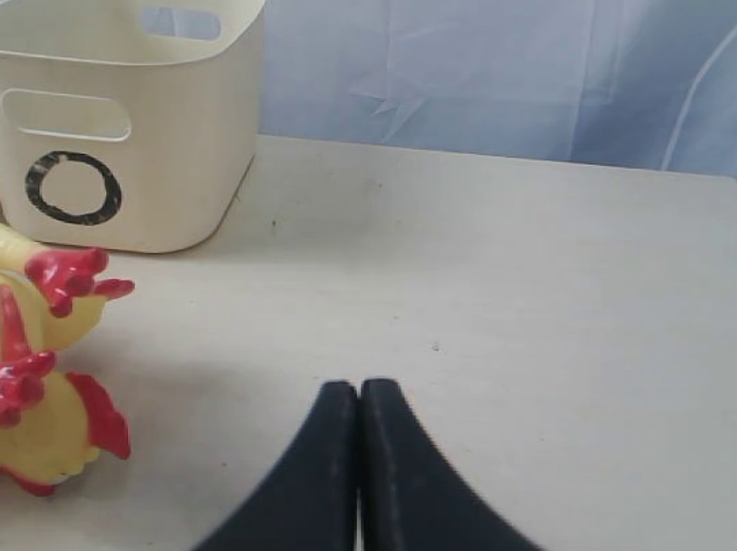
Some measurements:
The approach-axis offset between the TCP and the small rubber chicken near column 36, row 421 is 0.150 m.
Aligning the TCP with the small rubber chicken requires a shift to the left.
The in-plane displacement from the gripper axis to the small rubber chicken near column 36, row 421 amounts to 0.138 m left and 0.101 m down.
